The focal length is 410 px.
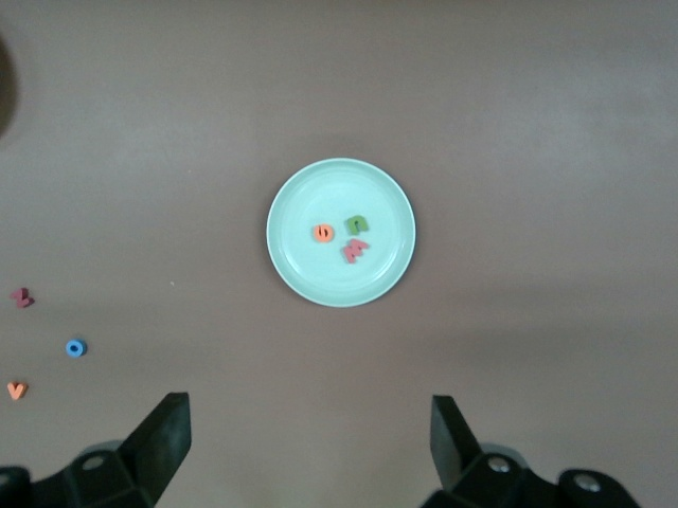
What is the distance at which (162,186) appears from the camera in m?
0.565

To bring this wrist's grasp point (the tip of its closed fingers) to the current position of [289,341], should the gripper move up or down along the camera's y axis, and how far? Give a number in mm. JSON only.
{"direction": "down", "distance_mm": 65}

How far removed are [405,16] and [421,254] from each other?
1.038 feet

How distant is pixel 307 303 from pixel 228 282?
11.7 centimetres

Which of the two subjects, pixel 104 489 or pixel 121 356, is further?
pixel 121 356

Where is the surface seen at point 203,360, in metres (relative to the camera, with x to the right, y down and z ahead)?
(-0.203, 0.154, 0.601)

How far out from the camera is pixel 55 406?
0.613 m

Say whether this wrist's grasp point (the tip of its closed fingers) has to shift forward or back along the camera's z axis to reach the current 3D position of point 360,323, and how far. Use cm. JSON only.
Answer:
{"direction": "forward", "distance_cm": 42.8}

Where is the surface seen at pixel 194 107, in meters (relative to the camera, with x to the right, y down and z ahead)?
(-0.198, -0.200, 0.549)

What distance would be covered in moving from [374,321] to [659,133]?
1.528ft

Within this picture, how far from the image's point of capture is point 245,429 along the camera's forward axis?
617 millimetres

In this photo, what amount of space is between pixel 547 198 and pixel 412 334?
26.8 cm

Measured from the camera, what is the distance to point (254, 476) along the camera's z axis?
62.9cm

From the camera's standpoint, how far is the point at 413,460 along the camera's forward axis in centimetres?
62.2

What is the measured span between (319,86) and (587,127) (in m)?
0.367

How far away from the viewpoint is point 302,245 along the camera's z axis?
56.9cm

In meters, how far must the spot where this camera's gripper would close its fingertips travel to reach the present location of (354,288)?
0.412

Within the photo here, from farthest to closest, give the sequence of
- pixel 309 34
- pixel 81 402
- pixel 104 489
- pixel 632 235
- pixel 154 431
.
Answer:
pixel 81 402, pixel 632 235, pixel 309 34, pixel 154 431, pixel 104 489

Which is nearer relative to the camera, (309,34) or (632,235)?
(309,34)

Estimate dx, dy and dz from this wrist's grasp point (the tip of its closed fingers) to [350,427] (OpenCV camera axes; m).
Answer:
(0.023, 0.198, 0.451)

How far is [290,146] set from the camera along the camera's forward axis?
0.557m

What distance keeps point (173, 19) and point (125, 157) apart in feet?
0.632

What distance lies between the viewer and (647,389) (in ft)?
1.973

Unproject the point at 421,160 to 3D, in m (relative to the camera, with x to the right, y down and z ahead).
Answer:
(0.108, -0.130, 0.559)

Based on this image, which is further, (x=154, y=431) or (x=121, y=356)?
(x=121, y=356)

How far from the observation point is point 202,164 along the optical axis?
560 millimetres

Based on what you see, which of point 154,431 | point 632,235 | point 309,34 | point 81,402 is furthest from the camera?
point 81,402
